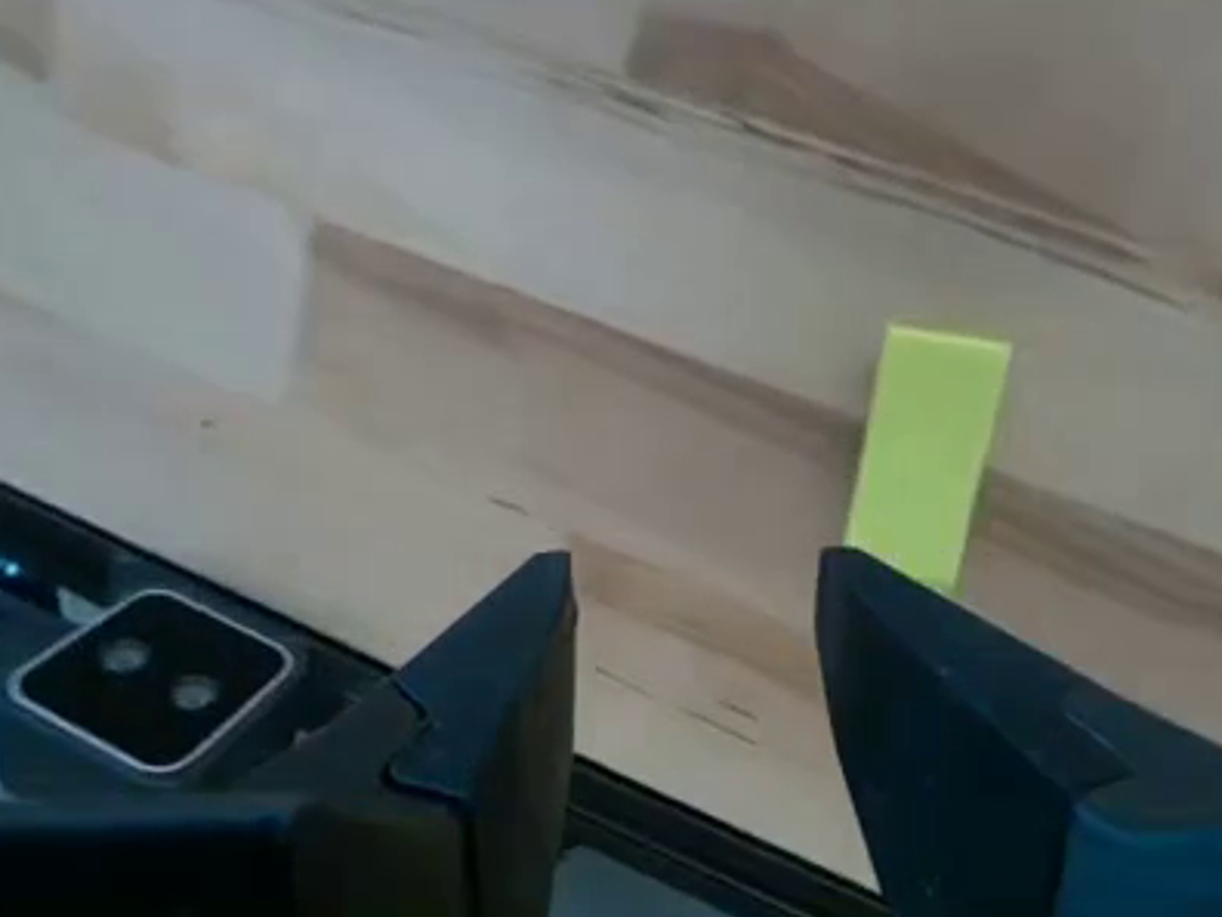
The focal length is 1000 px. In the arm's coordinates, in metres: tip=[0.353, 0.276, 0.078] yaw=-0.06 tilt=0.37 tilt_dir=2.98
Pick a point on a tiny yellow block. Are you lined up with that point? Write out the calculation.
Tiny yellow block: pixel (933, 439)
Going straight down, the gripper lands at: (829, 396)
Offset right in the picture ≈ 0.018 m
Offset up in the picture ≈ -0.006 m
Picture right, in the arm's axes = (cos(yaw), sin(yaw)) = (cos(-0.06), sin(-0.06)) = (0.998, -0.060)
Picture up, in the arm's axes = (-sin(yaw), cos(yaw)) = (0.060, 0.998)
Move = offset right · picture right + offset up · picture up = 0.018 · (0.998, -0.060) + (-0.006) · (0.060, 0.998) = (0.018, -0.007) m
New position = tip + move = (0.353, 0.276) + (0.018, -0.007) = (0.371, 0.269) m
Length of the move = √(0.018² + (-0.007)²) = 0.019 m
Lined up (within 0.02 m)? 0.019 < 0.02, so yes
